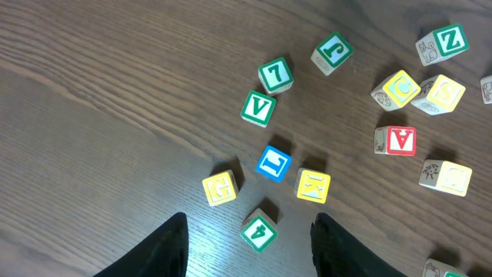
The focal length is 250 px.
Which is it in the photo: is the blue cube near 274,164 up or down from the green block near 258,107? down
Which way does the green block near 258,107 have to go in the picture to reach the yellow block near 219,184? Up or down? down
would the gripper's fingertips end up beyond the yellow block near 219,184 after going 20 cm forward? yes
Sideways direction to move the gripper toward the yellow block near 219,184? left
What horizontal direction in the frame should the blue cube near 274,164 be shifted so that it lines up with the gripper? left
